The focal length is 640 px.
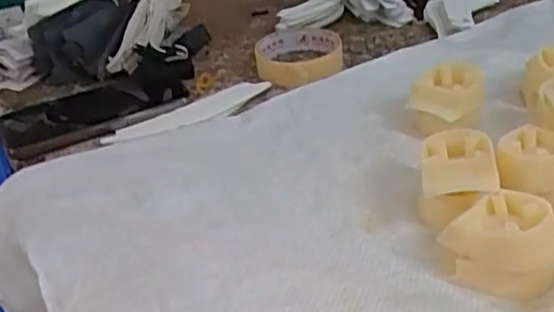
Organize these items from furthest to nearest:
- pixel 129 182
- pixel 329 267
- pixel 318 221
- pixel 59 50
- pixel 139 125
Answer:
1. pixel 59 50
2. pixel 139 125
3. pixel 129 182
4. pixel 318 221
5. pixel 329 267

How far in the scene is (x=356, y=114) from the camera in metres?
0.55

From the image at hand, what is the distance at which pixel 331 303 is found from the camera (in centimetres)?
35.7

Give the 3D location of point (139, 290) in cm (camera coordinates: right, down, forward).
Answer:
(-8.0, 7.9, 37.7)

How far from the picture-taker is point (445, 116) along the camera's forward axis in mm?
499

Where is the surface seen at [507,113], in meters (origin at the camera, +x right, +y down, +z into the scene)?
(0.197, -0.037, 0.544)

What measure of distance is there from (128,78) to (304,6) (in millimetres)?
223

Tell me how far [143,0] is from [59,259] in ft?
0.99

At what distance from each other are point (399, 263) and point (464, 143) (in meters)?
0.09

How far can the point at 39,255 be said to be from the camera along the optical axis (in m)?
0.42

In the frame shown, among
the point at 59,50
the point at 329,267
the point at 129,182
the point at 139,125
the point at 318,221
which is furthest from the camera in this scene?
the point at 59,50

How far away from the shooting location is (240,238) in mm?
417

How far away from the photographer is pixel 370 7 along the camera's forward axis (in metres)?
0.74

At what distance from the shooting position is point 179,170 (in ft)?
1.60

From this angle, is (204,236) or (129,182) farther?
(129,182)

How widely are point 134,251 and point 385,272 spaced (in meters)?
0.16

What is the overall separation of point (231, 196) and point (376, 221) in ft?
0.35

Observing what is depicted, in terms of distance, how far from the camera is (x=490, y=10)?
2.314ft

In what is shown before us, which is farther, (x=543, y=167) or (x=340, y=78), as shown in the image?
(x=340, y=78)

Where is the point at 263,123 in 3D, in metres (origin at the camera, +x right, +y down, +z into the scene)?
(-0.012, -0.027, 0.544)

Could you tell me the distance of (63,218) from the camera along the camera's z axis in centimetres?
44.1

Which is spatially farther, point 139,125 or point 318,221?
point 139,125

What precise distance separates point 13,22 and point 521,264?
54.4 cm
